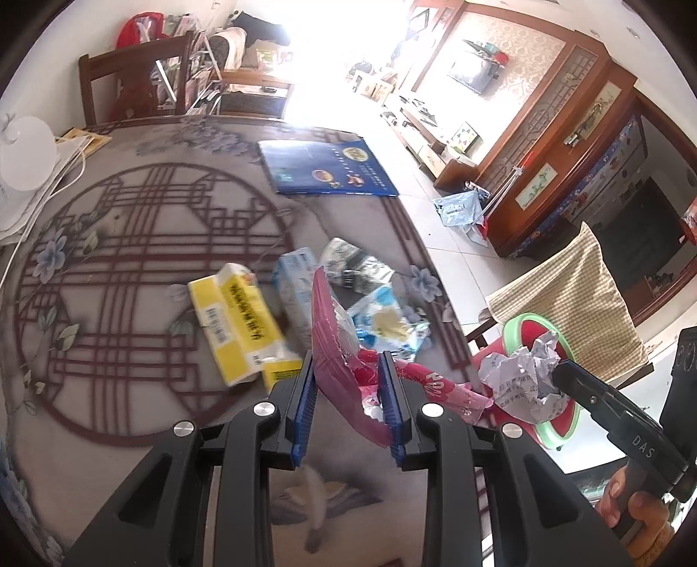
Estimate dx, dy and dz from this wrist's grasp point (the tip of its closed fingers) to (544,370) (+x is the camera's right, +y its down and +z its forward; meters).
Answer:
(0.139, 0.019, 0.016)

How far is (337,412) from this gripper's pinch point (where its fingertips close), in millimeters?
147

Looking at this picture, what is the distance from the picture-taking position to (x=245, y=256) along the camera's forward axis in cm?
30.9

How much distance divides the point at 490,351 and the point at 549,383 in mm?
263

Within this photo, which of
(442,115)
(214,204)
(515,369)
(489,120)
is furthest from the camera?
(442,115)

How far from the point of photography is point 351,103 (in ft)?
10.251

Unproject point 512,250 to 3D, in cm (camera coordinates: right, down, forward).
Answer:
(151.1, -40.6, 212.0)

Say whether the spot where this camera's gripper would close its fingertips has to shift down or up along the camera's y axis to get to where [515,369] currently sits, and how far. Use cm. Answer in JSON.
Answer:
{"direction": "down", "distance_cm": 2.0}

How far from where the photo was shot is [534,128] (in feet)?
5.086

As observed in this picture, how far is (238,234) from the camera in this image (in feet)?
1.061

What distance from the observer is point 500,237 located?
2117 mm

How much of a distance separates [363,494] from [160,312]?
0.277 m

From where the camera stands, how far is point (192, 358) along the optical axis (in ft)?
0.734

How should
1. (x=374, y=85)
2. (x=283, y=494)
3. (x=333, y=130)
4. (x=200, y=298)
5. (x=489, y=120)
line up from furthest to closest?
(x=374, y=85)
(x=489, y=120)
(x=333, y=130)
(x=200, y=298)
(x=283, y=494)

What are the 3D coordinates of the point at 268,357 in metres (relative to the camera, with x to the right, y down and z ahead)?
(-0.069, 0.054, 0.219)

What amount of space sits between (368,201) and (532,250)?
2464mm

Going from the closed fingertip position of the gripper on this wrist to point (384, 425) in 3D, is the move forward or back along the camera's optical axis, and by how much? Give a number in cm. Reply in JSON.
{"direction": "back", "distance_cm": 5.1}

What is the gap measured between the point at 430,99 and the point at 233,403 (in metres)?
3.873

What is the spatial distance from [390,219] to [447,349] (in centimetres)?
24.4

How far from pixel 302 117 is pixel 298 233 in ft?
8.611

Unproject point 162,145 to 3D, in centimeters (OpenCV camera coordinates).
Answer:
(-35.9, -28.6, 36.5)

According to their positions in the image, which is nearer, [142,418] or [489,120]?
[142,418]

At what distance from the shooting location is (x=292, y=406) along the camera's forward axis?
7.8 centimetres

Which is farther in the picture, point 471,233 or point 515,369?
point 471,233

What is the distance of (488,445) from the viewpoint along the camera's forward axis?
0.063 m

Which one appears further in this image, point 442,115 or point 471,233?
point 442,115

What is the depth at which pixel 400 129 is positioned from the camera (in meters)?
2.764
